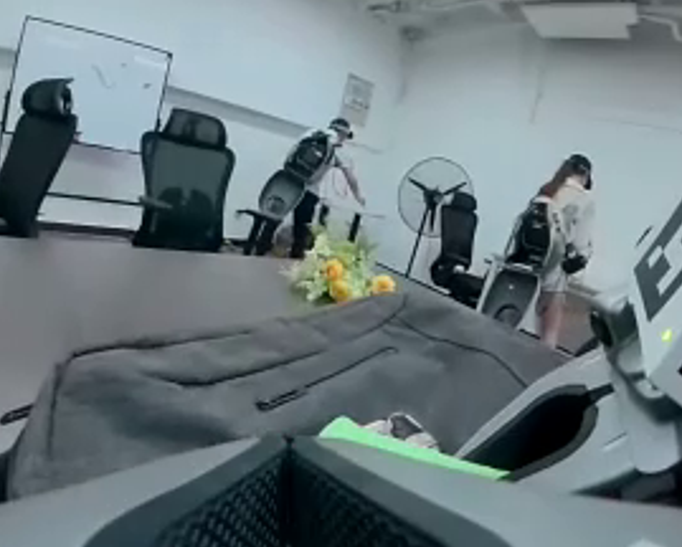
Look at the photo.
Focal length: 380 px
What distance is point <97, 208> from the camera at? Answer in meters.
2.8
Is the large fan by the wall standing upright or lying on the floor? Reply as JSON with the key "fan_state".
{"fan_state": "upright"}
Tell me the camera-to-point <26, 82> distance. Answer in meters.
2.0
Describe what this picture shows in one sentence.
A dark grey bag lies on a table near some yellow-orange flowers, with office chairs, a whiteboard, a fan and two people wearing caps in the room behind it.
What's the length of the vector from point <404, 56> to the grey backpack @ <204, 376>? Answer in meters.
5.2
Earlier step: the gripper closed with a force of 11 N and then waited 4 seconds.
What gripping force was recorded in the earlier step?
11 N
